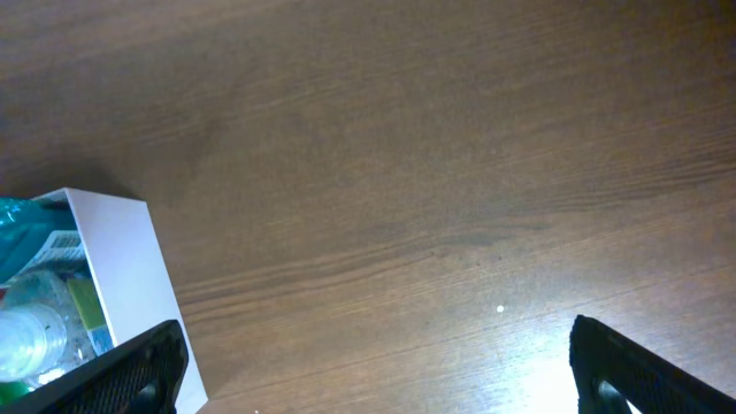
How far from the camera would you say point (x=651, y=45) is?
Approximately 35.4cm.
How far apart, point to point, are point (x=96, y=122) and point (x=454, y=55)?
Approximately 34.8cm.
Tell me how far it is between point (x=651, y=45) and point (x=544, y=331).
Approximately 29.1cm.
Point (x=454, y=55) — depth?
Approximately 35.5cm.
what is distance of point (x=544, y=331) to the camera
Approximately 33.0cm.
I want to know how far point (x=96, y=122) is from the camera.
Approximately 35.2cm.
